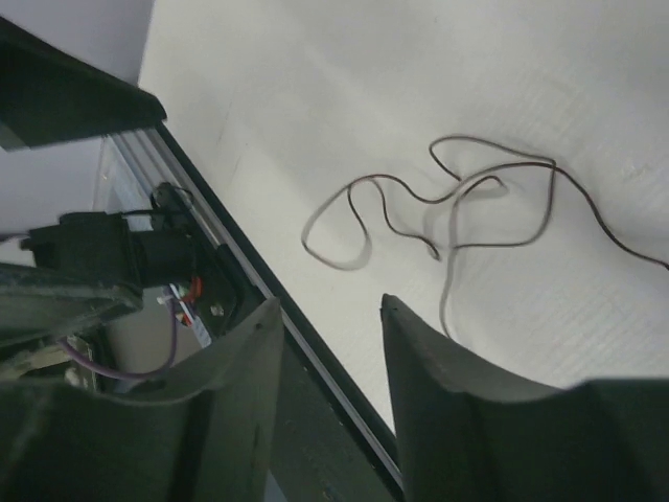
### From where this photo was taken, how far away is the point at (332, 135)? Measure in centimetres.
31 centimetres from the camera.

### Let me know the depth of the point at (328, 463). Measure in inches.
14 inches from the camera.

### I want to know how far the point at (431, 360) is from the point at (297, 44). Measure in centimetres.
31 centimetres or so.

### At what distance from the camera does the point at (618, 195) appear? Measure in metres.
0.19 metres.

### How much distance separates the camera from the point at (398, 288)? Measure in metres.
Its depth is about 0.28 metres.

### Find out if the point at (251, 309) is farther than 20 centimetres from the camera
Yes.

